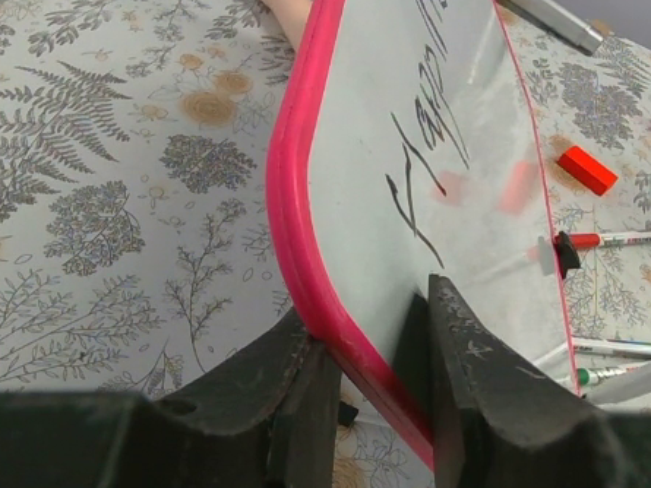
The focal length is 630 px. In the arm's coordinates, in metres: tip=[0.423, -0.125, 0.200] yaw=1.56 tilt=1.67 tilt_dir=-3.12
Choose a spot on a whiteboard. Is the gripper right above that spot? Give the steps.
Whiteboard: pixel (407, 183)
Spot straight below the gripper: (381, 291)
Error right in the picture ≈ 0.004 m
Error up in the picture ≈ 0.028 m
Picture right, in the arm's axes = (cos(yaw), sin(yaw)) = (cos(1.56), sin(1.56)) = (0.011, 1.000)
Picture up, in the arm's axes = (-sin(yaw), cos(yaw)) = (-1.000, 0.011)
Move = error right × picture right + error up × picture up = 0.004 × (0.011, 1.000) + 0.028 × (-1.000, 0.011) = (-0.028, 0.004) m
Target = tip + move = (0.423, -0.125) + (-0.028, 0.004) = (0.395, -0.121) m
Distance to move = √((-0.028)² + 0.004²) = 0.028 m
Lined up (within 0.02 m)? 0.028 ≥ 0.02, so no
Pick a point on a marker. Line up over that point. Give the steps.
Marker: pixel (587, 241)
Spot straight below the gripper: (381, 291)
Error right in the picture ≈ 0.222 m
Error up in the picture ≈ 0.246 m
Picture right, in the arm's axes = (cos(yaw), sin(yaw)) = (cos(1.56), sin(1.56)) = (0.011, 1.000)
Picture up, in the arm's axes = (-sin(yaw), cos(yaw)) = (-1.000, 0.011)
Move = error right × picture right + error up × picture up = 0.222 × (0.011, 1.000) + 0.246 × (-1.000, 0.011) = (-0.244, 0.225) m
Target = tip + move = (0.423, -0.125) + (-0.244, 0.225) = (0.179, 0.100) m
Distance to move = √((-0.244)² + 0.225²) = 0.332 m
Lined up already (within 0.02 m)? 0.332 ≥ 0.02, so no
